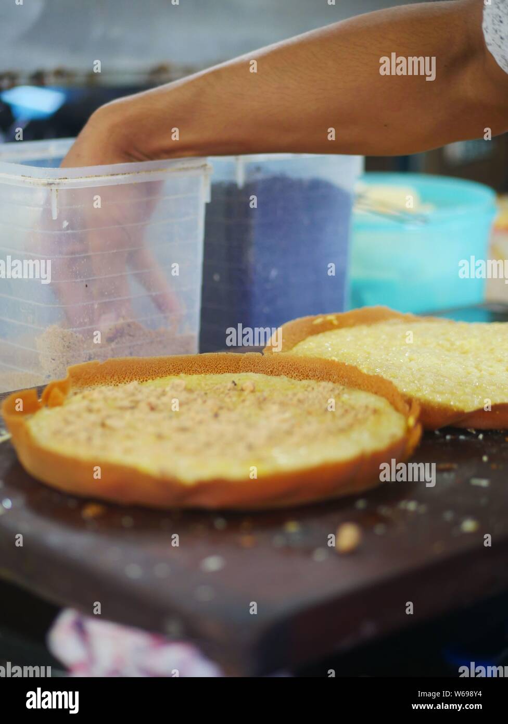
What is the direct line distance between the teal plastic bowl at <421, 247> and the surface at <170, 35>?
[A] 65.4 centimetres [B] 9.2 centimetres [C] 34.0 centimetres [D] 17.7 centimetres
[C]
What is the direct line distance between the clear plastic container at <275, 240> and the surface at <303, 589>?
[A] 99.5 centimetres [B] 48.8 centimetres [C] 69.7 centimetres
[B]
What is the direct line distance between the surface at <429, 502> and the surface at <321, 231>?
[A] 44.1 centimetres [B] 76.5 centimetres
[A]
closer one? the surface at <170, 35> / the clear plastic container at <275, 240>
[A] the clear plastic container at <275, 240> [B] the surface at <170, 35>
[A]
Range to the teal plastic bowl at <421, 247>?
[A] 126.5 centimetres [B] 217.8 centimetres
[A]
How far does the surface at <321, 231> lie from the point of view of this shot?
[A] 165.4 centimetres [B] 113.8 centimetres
[B]
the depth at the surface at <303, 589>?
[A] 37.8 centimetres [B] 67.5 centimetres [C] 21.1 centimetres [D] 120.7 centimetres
[B]
